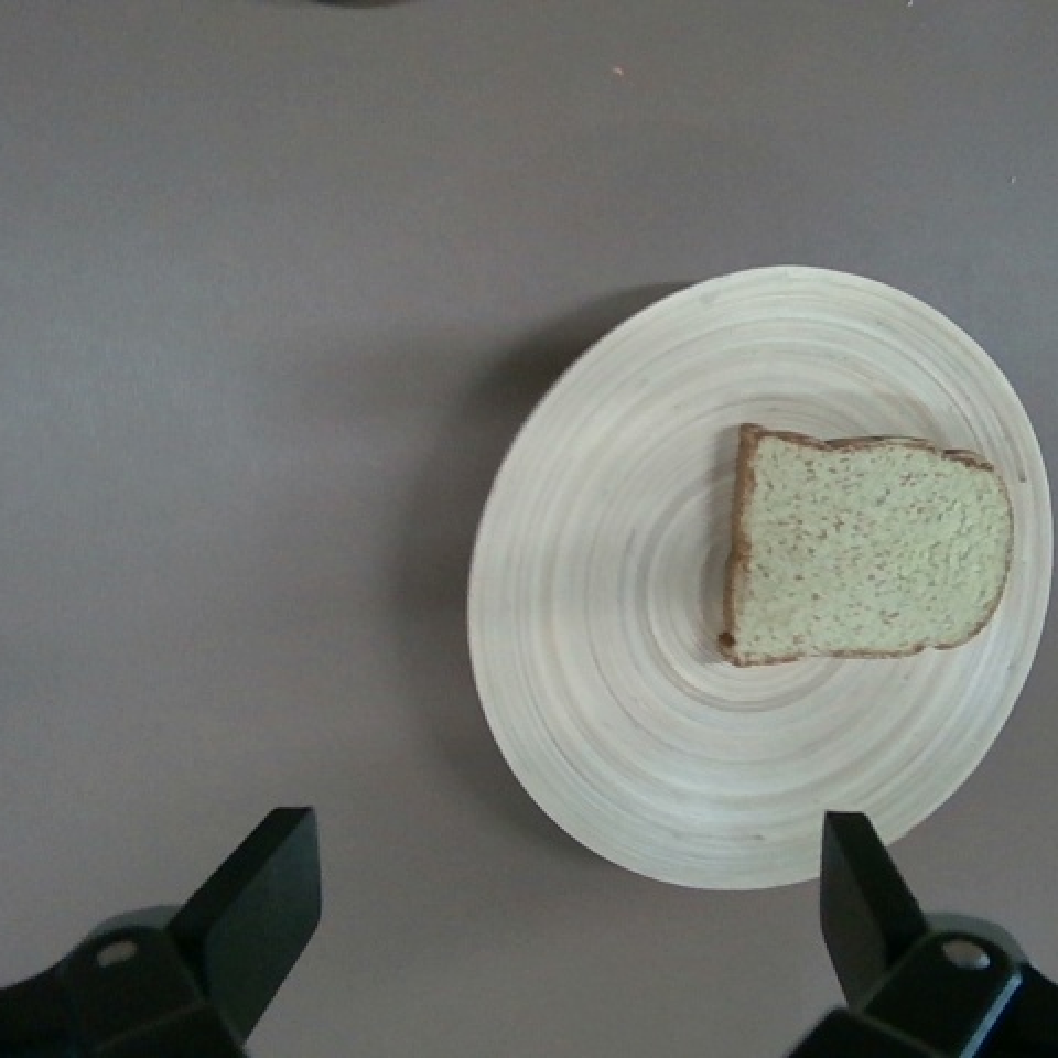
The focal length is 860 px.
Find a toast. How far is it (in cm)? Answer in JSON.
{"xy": [865, 545], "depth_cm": 42.3}
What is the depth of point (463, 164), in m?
0.369
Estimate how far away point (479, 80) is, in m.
0.365
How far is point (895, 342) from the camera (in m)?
0.409
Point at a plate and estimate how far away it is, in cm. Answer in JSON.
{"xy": [598, 640], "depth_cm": 40.7}
